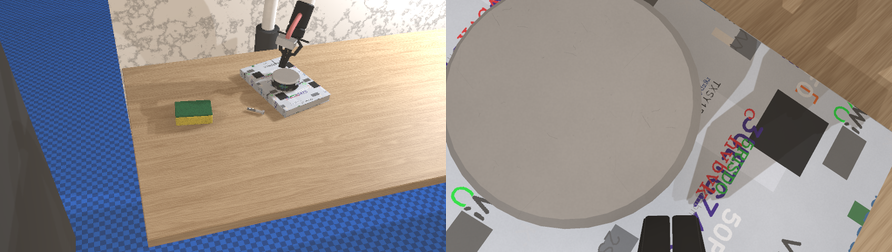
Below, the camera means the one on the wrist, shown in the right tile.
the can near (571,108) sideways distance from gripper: Left: 3 centimeters.
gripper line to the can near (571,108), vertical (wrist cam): Up: 5 centimeters.
